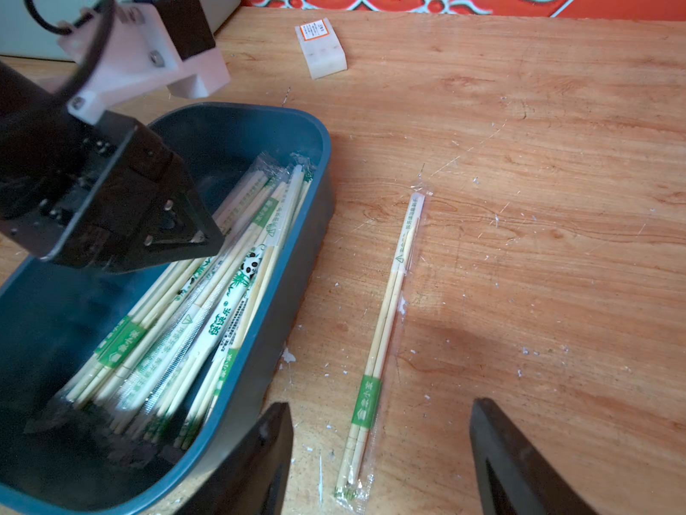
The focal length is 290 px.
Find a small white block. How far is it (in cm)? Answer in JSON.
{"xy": [319, 43], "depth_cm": 37.1}
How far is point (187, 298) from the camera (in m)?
0.221
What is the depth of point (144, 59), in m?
0.158
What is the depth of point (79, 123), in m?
0.142
